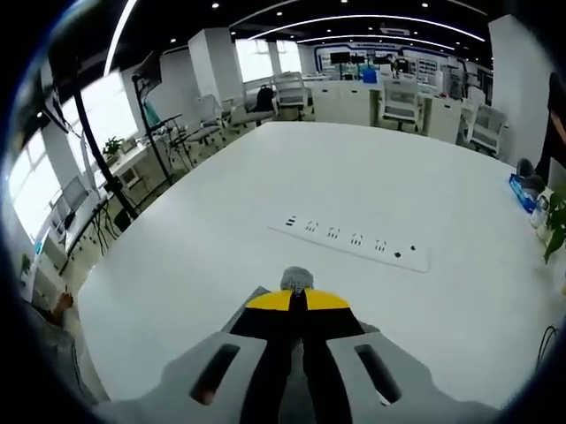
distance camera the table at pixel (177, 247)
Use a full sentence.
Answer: As far as I can tell, the table at pixel (177, 247) is 350 mm from the camera.
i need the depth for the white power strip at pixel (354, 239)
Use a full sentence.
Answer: The estimated depth of the white power strip at pixel (354, 239) from the camera is 305 mm.
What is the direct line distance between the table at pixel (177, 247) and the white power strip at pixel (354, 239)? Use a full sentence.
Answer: The 3D distance between the table at pixel (177, 247) and the white power strip at pixel (354, 239) comes to 362 mm.
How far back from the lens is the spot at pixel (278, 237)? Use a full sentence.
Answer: From where the picture was taken, the spot at pixel (278, 237) is about 337 mm away.
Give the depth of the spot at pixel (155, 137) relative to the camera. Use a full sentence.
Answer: The spot at pixel (155, 137) appears at a camera distance of 1629 mm.
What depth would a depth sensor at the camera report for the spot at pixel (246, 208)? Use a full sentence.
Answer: Along the camera's viewing axis, the spot at pixel (246, 208) is 414 mm out.
